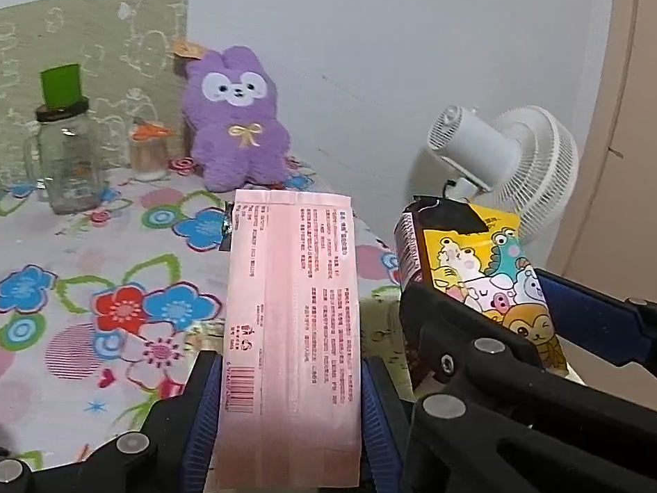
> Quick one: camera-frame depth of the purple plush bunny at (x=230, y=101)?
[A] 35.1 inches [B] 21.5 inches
B
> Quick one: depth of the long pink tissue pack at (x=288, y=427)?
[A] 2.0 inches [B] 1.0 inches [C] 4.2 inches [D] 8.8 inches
C
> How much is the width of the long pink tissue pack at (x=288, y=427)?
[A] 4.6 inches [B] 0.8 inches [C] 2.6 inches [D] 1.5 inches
D
